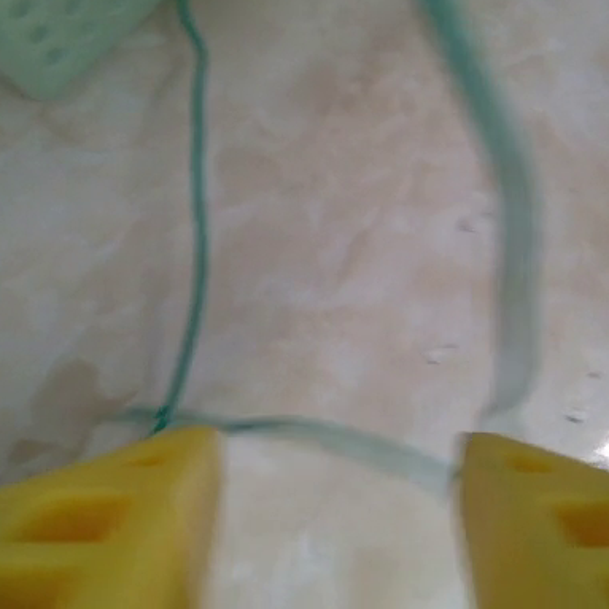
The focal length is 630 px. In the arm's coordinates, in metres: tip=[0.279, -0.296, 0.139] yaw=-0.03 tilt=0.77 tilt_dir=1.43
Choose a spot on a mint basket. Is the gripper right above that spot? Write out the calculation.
Mint basket: at (75, 5)
Going straight down, the gripper lands at: (299, 444)
Offset right in the picture ≈ -0.080 m
Offset up in the picture ≈ 0.137 m
Picture right, in the arm's axes = (cos(yaw), sin(yaw)) = (cos(-0.03), sin(-0.03)) = (1.000, -0.030)
Picture up, in the arm's axes = (-sin(yaw), cos(yaw)) = (0.030, 1.000)
Move = offset right × picture right + offset up × picture up = -0.080 × (1.000, -0.030) + 0.137 × (0.030, 1.000) = (-0.076, 0.139) m
Target = tip + move = (0.279, -0.296) + (-0.076, 0.139) = (0.203, -0.157) m
Distance to move = √((-0.076)² + 0.139²) = 0.158 m
Lined up (within 0.02 m)? 0.158 ≥ 0.02, so no
